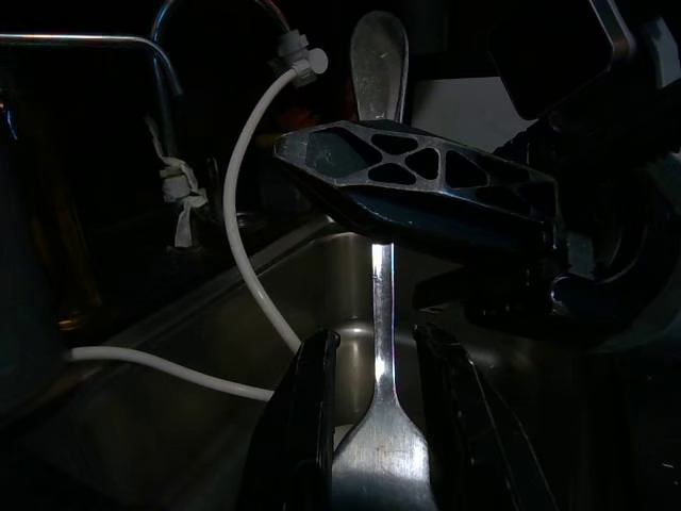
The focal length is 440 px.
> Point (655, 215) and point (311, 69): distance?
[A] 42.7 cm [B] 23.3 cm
A
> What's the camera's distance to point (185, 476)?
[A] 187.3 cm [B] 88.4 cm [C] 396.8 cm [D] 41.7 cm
D
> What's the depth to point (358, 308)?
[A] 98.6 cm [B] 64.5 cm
B
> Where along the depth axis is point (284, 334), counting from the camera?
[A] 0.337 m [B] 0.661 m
A
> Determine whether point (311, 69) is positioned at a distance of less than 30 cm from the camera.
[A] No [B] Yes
A
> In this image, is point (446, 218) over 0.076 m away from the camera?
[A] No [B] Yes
B
